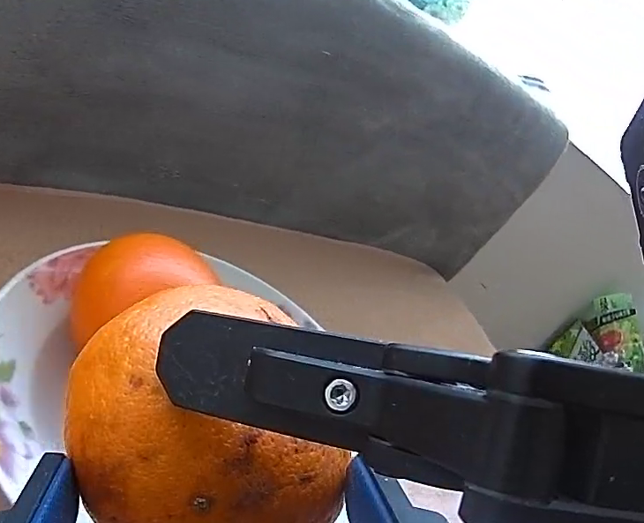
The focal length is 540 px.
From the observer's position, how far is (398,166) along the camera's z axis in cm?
38.3

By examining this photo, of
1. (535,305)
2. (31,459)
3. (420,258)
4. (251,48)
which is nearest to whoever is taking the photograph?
(31,459)

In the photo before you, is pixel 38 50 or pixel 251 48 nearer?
pixel 38 50

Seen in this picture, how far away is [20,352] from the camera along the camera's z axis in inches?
7.12

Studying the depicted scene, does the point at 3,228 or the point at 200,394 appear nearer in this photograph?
the point at 200,394

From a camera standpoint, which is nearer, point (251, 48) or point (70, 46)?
point (70, 46)

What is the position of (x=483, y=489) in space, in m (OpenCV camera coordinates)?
(0.019, 0.024, 0.055)

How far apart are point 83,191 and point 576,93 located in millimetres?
1717

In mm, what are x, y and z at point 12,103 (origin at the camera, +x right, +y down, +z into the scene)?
(-141, -79, 218)

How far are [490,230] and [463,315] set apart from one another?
0.266 feet

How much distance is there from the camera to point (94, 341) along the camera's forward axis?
0.373 ft

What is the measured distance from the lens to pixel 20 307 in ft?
0.626

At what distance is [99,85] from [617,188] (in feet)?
1.833

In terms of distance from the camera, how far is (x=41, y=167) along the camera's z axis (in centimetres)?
25.7

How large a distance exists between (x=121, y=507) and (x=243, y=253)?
0.246m

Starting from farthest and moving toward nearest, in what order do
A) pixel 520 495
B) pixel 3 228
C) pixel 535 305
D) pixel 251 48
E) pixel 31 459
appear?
pixel 535 305 → pixel 251 48 → pixel 3 228 → pixel 31 459 → pixel 520 495

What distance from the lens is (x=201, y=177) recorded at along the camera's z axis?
31.9 centimetres

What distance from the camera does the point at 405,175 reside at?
15.44 inches

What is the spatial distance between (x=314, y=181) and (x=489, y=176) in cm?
15.7

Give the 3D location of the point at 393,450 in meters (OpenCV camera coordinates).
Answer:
(0.010, 0.025, 0.071)

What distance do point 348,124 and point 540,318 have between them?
49.8cm

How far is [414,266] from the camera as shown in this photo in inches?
18.56

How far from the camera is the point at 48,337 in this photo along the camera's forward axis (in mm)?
198
